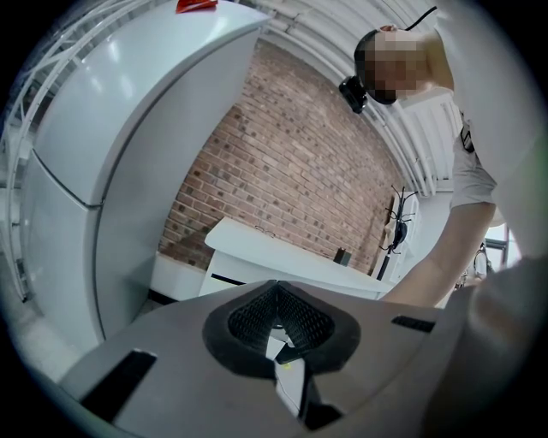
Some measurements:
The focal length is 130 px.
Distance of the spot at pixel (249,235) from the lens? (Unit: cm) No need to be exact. 51 cm
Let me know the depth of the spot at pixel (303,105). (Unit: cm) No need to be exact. 90 cm
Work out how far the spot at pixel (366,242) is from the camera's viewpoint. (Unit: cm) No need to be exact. 134 cm
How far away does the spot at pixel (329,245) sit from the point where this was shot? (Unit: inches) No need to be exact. 43 in
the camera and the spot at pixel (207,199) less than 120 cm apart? yes
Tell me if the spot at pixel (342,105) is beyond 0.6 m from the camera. yes
